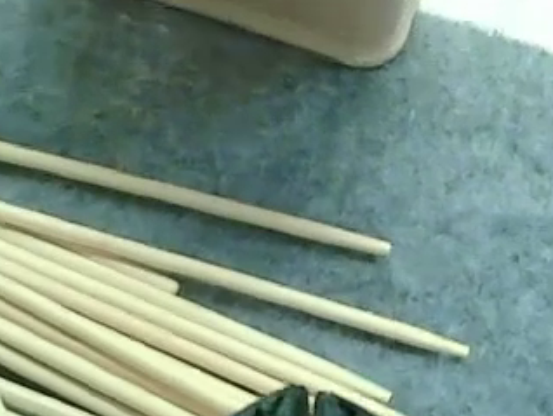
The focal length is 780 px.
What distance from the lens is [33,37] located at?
291mm

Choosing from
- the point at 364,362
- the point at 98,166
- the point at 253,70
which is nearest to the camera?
the point at 364,362

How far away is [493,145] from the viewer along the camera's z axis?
0.28 m

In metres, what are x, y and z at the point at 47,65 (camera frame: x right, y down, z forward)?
(-0.078, -0.049, 0.286)

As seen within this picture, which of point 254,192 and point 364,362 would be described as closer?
point 364,362

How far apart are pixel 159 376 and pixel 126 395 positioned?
10mm

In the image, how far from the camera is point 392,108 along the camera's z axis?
0.29 meters

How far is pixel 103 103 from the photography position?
281 mm

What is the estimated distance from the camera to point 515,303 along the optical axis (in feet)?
0.83

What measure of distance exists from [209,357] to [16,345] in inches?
2.14

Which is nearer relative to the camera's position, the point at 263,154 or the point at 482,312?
the point at 482,312

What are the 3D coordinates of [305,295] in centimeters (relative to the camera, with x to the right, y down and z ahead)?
(0.9, 2.8, 24.8)

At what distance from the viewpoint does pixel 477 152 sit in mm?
279

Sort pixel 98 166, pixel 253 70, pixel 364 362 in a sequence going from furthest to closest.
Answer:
pixel 253 70 > pixel 98 166 > pixel 364 362

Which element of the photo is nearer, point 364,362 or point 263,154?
point 364,362

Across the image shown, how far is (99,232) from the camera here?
0.824ft

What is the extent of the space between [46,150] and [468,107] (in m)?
0.15

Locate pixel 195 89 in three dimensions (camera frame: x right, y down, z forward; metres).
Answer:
(-0.028, -0.042, 0.285)

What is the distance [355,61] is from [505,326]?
0.11 meters

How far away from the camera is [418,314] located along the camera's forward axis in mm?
251

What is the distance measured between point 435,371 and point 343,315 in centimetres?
3.4

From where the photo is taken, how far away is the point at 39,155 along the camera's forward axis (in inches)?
10.40

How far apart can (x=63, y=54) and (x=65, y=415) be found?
12.9 centimetres
